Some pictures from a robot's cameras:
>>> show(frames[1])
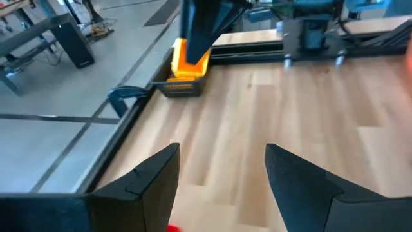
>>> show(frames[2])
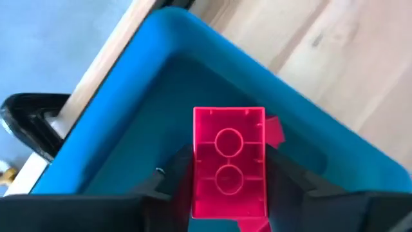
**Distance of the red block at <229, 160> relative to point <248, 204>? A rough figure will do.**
2 cm.

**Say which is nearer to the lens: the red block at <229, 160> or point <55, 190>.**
The red block at <229, 160>.

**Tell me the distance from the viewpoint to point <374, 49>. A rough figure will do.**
18 cm.

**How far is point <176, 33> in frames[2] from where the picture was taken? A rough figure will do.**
15 cm.

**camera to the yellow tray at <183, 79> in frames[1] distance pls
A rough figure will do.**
46 cm.

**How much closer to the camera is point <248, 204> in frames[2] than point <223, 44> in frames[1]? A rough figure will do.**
52 cm.

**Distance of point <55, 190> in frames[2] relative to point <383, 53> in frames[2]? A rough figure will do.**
29 cm.

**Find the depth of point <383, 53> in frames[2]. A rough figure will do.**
18 cm.

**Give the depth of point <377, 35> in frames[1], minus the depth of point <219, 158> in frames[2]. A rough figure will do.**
34 cm.

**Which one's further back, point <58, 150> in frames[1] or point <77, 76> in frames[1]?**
Point <77, 76> in frames[1].

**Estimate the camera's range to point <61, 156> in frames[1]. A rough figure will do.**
175 cm.

